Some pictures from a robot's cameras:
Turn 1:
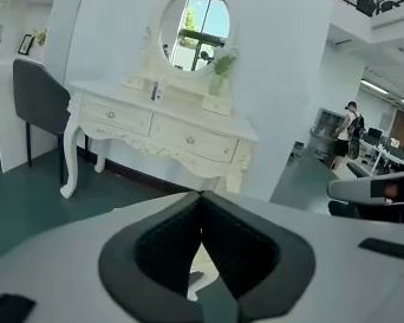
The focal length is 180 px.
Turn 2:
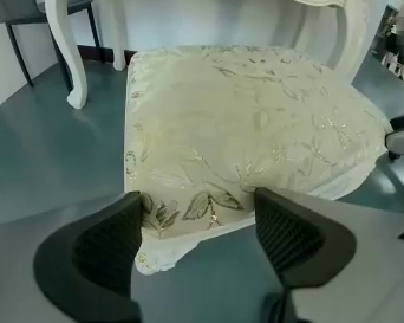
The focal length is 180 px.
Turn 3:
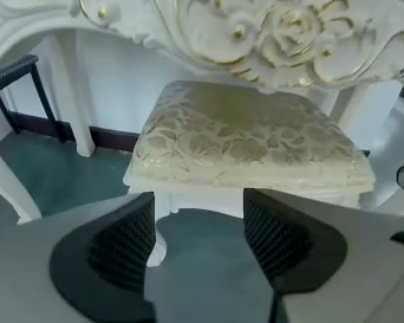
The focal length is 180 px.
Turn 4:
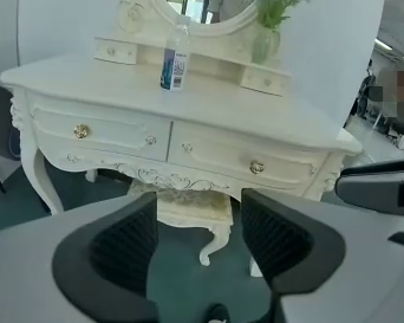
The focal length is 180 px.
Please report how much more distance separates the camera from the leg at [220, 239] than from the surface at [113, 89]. Just about 0.334 meters.
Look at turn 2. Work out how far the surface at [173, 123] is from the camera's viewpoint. I'd say 0.113 meters.
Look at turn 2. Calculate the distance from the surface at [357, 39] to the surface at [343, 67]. approx 0.082 meters
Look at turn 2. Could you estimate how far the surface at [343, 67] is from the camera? It's about 0.361 meters away.
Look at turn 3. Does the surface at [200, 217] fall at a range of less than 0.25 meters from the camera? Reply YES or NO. NO.
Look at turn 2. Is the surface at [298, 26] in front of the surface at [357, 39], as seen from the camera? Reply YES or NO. NO.
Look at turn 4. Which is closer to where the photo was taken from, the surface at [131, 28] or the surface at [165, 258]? The surface at [131, 28] is closer.
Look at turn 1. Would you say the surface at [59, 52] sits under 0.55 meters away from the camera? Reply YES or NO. NO.
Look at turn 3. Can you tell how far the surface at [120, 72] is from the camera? The surface at [120, 72] sits about 0.488 meters away.
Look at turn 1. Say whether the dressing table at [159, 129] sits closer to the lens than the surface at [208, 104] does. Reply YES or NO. YES.
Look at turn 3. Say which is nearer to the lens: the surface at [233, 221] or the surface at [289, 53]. Pretty sure it's the surface at [289, 53].
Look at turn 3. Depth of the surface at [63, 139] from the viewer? Close to 0.677 meters.
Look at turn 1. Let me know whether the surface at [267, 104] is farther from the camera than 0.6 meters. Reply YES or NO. YES.
